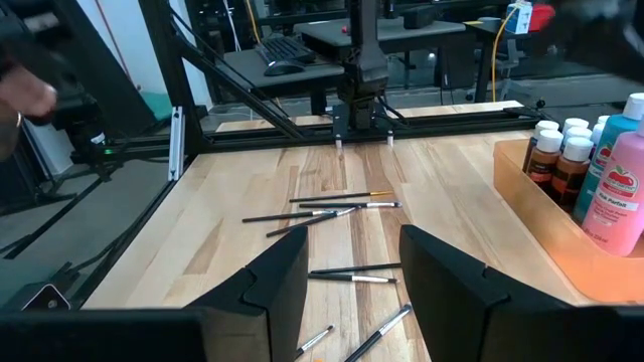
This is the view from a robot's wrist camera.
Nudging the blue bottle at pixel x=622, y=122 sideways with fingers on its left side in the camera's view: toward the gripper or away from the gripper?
away from the gripper
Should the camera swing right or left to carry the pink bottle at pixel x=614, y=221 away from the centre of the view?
left
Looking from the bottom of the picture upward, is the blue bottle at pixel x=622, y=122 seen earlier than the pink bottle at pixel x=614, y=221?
no
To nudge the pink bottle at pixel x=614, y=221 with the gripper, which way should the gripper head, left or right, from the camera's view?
right
